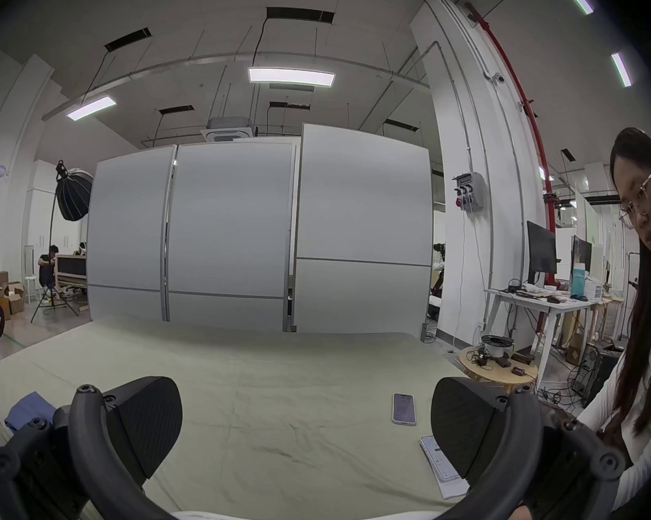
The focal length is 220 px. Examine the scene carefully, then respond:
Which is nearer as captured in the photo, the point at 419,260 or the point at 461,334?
the point at 419,260

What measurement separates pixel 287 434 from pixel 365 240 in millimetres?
1477

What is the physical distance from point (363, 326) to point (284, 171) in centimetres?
136.7

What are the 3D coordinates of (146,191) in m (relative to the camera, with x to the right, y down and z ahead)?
(-1.452, -0.596, 1.405)

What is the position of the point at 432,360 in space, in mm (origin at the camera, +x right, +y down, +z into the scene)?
(529, 474, 945)

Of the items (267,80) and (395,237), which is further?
(267,80)

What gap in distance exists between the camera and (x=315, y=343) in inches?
43.47

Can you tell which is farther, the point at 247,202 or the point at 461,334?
the point at 461,334

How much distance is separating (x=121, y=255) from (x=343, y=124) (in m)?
7.405

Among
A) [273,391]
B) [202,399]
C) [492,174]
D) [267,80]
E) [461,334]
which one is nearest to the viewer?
[202,399]

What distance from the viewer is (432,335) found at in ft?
8.397

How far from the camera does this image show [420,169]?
6.046ft

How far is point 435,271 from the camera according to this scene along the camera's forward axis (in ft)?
11.398

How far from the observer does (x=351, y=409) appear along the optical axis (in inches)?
23.16

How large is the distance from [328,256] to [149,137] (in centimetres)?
902.4

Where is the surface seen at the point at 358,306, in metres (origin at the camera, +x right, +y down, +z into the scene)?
(0.260, 0.363, 1.738)

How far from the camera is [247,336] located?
1.106m

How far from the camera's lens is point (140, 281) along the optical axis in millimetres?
1412

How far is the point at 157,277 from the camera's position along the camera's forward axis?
1443mm

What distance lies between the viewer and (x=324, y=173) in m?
1.671

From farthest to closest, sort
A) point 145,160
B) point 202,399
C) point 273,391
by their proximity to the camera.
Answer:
point 145,160 → point 273,391 → point 202,399

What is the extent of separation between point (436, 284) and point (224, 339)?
3.638m

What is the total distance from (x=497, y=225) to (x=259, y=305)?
90.26 inches
